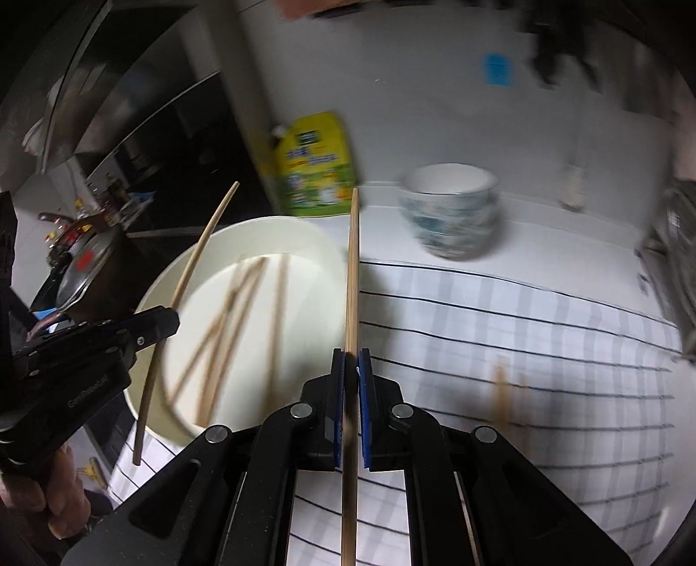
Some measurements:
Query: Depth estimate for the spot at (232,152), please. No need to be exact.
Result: 0.35 m
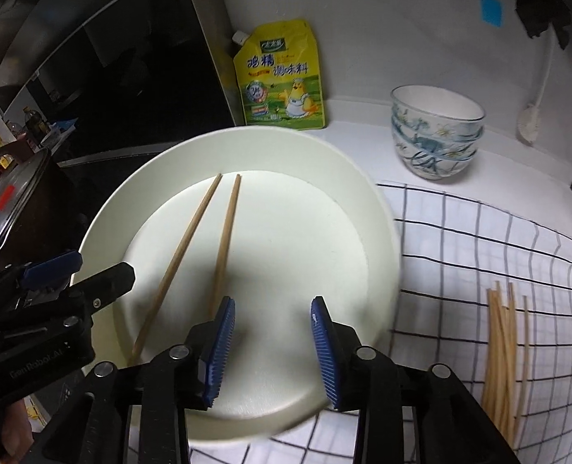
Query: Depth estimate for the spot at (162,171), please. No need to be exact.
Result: 0.27 m
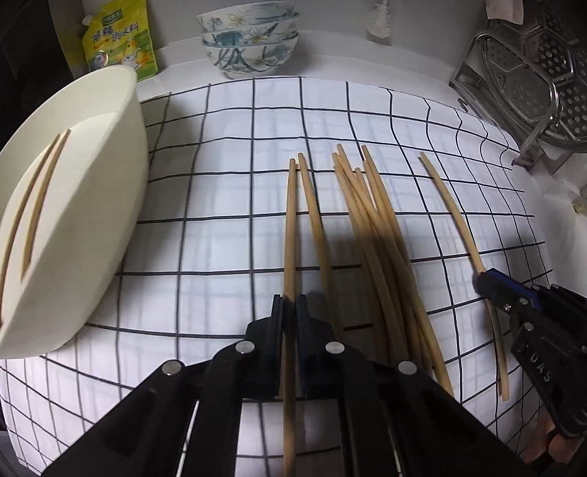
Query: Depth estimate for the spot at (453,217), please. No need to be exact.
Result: 0.17 m
